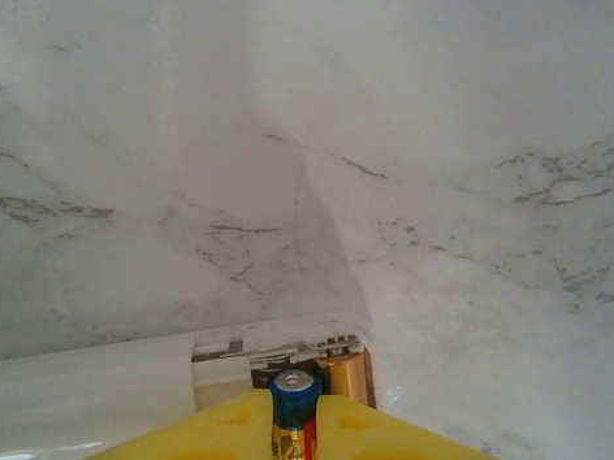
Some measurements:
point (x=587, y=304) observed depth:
11.0 cm.
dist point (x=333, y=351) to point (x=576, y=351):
5.5 cm.
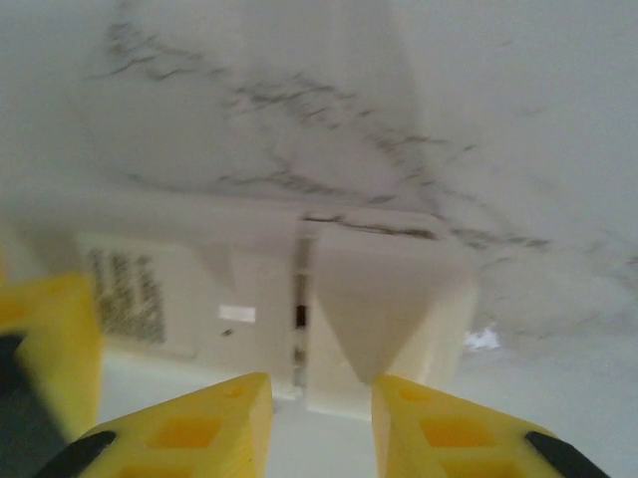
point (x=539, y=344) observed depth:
10.4 cm.
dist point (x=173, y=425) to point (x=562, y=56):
11.0 cm.
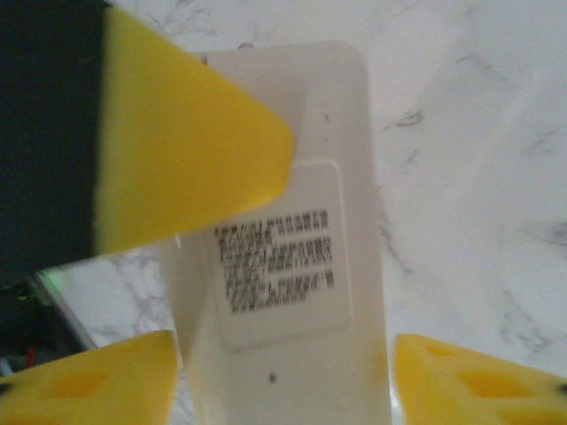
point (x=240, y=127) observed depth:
6.2 cm.
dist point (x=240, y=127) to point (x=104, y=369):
5.5 cm.
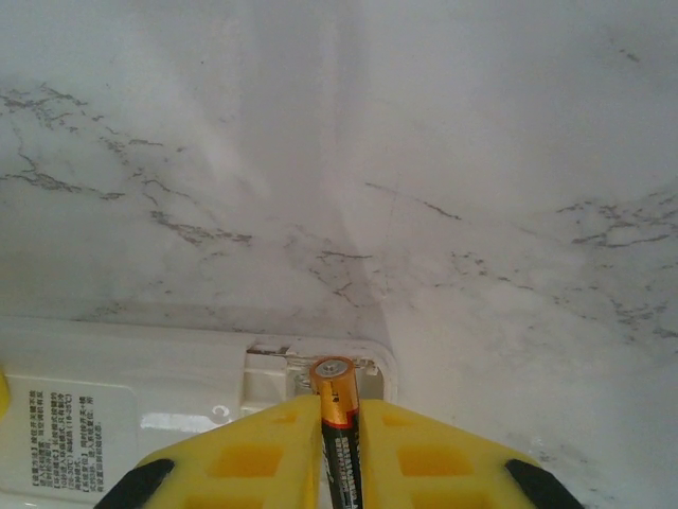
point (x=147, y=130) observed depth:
11.3 cm.
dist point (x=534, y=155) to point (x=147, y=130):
10.1 cm.
